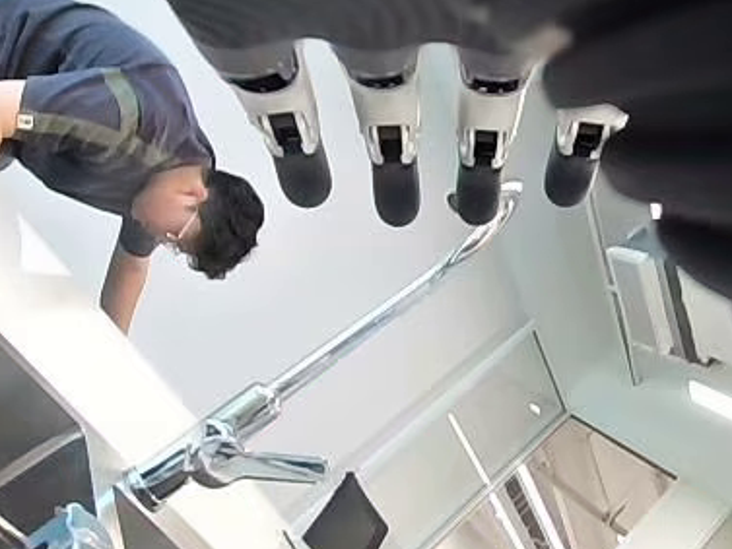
The spot at pixel <307, 148> sits 15.6 centimeters from the camera.
From where the picture was taken, the spot at pixel <2, 35> is about 110.1 centimeters away.
Looking through the camera, the spot at pixel <484, 30> is about 6.5 centimeters away.
Comparing the spot at pixel <435, 24> and the spot at pixel <224, 447>, the smaller distance from the camera belongs to the spot at pixel <435, 24>.
Seen from the camera, the spot at pixel <241, 78> lies at a depth of 11.8 centimeters.
The scene depth at the spot at pixel <414, 57> is 11.4 centimeters.
The distance from the spot at pixel <224, 447> to the spot at pixel <484, 30> is 51.6 centimeters.
